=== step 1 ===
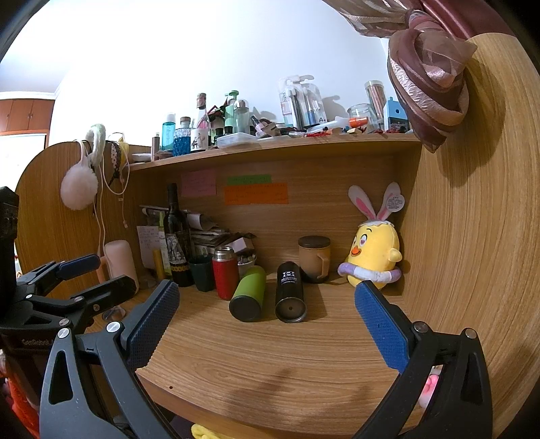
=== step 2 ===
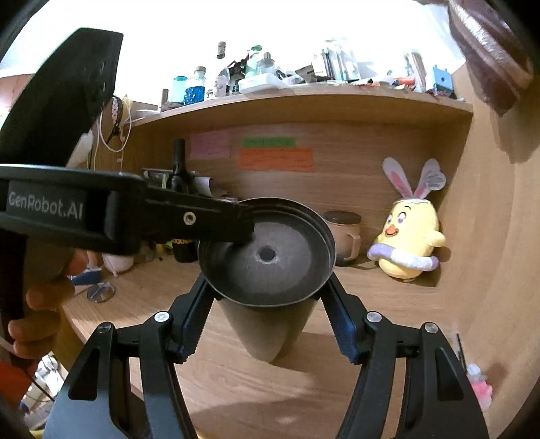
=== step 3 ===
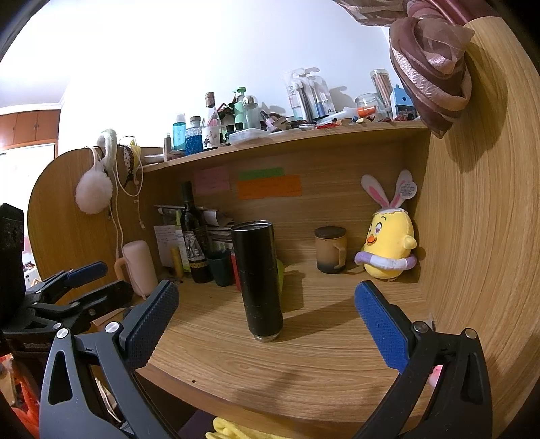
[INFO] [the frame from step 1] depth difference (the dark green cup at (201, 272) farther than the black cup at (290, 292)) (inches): 4
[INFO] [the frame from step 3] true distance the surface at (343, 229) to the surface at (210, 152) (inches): 16
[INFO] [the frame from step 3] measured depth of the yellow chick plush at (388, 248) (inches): 16
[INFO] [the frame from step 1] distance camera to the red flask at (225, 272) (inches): 18
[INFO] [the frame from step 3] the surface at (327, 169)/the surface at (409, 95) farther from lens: surface at (327, 169)
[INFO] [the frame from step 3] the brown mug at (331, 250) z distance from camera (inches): 21
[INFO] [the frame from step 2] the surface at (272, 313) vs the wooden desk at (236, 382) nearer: surface at (272, 313)
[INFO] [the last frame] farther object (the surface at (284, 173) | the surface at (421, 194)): surface at (284, 173)
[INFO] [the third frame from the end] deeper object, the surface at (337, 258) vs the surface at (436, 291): surface at (337, 258)
